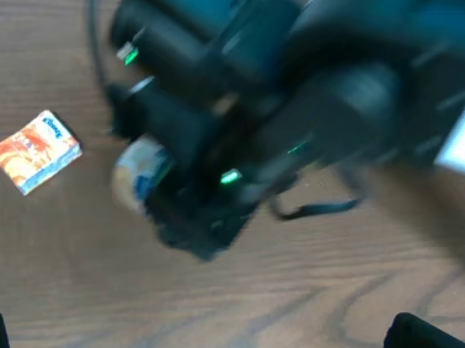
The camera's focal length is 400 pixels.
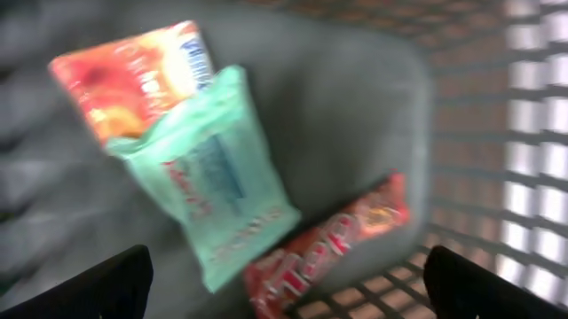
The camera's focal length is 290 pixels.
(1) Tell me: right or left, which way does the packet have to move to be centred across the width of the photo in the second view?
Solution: Right
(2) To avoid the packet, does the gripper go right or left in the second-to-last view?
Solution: Right
